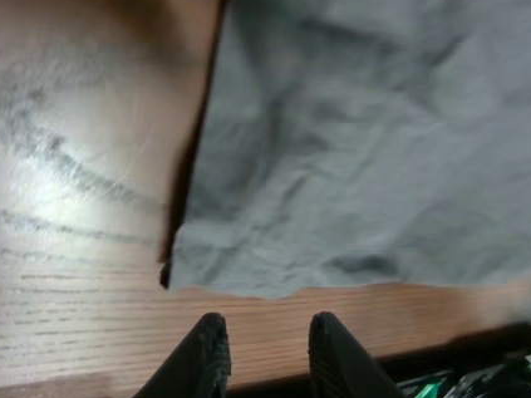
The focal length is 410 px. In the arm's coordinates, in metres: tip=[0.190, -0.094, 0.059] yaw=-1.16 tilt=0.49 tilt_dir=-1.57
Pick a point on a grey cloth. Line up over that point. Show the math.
Grey cloth: pixel (434, 138)
Going straight down, the gripper lands at: (178, 172)
Offset right in the image ≈ 0.124 m
Offset up in the image ≈ -0.014 m, ignoring height (the point only appears above the landing spot because of the viewpoint)
Image right, in the arm's axes = (cos(yaw), sin(yaw)) = (cos(-1.16), sin(-1.16)) = (0.399, -0.917)
Image up, in the arm's axes = (-sin(yaw), cos(yaw)) = (0.917, 0.399)
Move = offset right * image right + offset up * image up = 0.124 * (0.399, -0.917) + (-0.014) * (0.917, 0.399) = (0.037, -0.119) m
New position = tip + move = (0.190, -0.094) + (0.037, -0.119) = (0.227, -0.213) m
Length of the move = sqrt(0.037^2 + (-0.119)^2) = 0.125 m
Lined up before the move (within 0.02 m)? 0.125 >= 0.02, so no
